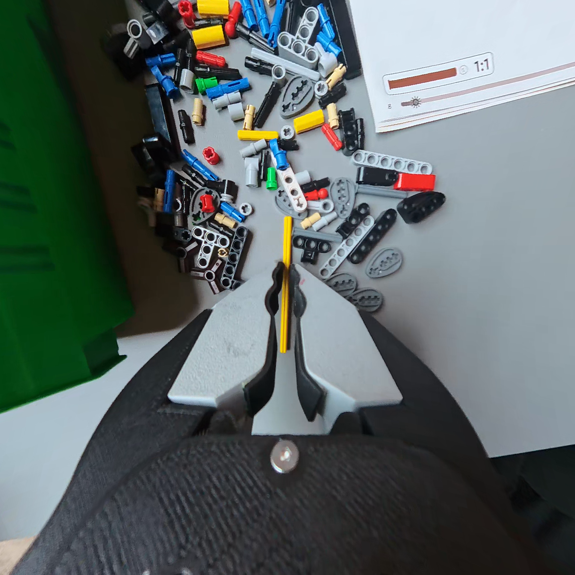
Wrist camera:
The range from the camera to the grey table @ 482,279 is 0.157 m.
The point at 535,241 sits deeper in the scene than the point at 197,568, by 0.115 m.
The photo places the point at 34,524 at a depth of 0.186 m.
